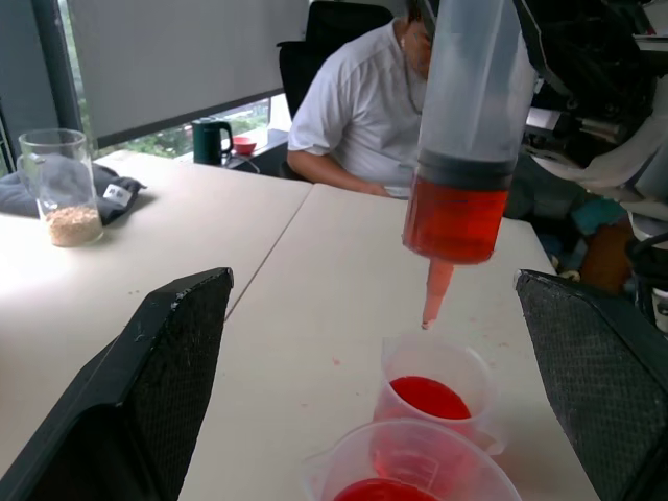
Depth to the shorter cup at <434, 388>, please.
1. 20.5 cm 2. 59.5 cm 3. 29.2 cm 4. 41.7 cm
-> 3.
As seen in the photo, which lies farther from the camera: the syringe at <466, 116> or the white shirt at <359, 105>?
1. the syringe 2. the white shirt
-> 2.
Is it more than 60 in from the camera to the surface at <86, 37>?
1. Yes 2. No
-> 2.
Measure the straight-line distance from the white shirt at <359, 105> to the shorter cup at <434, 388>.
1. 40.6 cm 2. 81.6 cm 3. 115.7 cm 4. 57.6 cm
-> 2.
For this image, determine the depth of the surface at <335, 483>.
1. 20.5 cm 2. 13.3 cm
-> 1.
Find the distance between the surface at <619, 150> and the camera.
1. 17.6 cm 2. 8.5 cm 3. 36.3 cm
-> 1.
